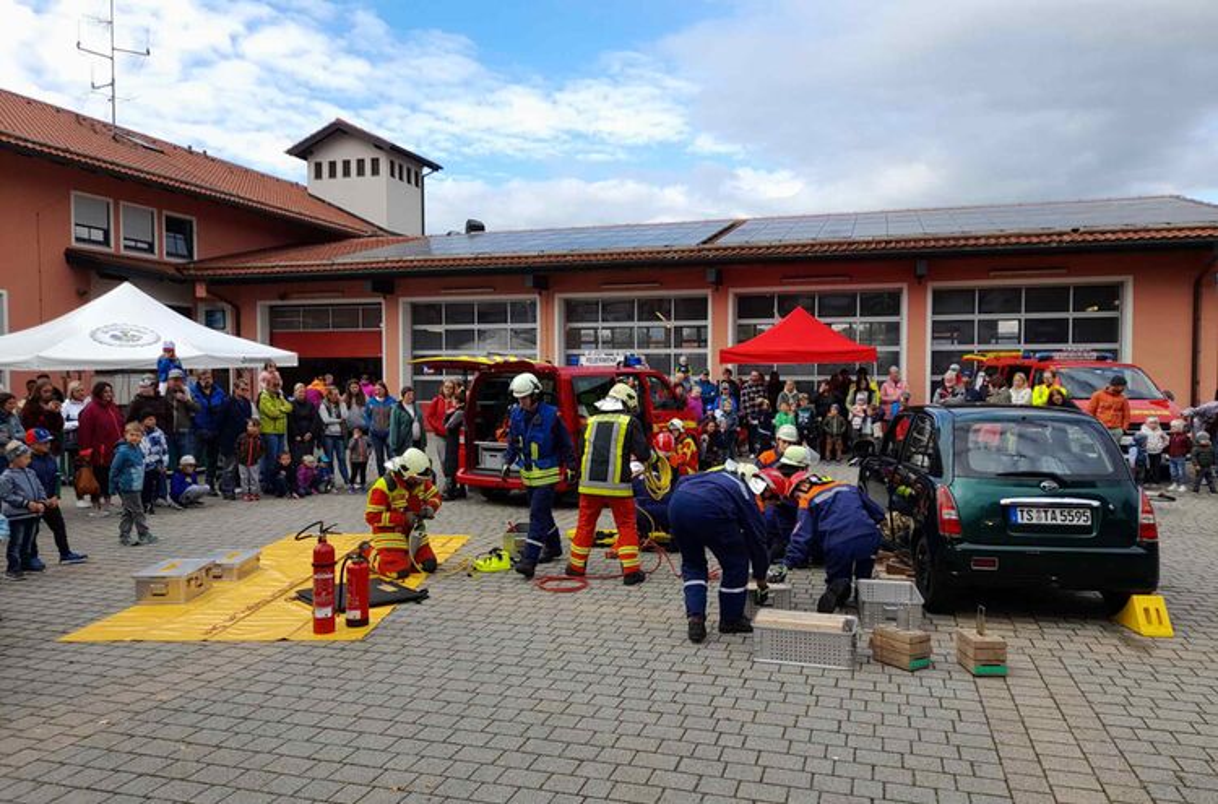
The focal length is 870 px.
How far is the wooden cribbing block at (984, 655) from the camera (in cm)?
530.1
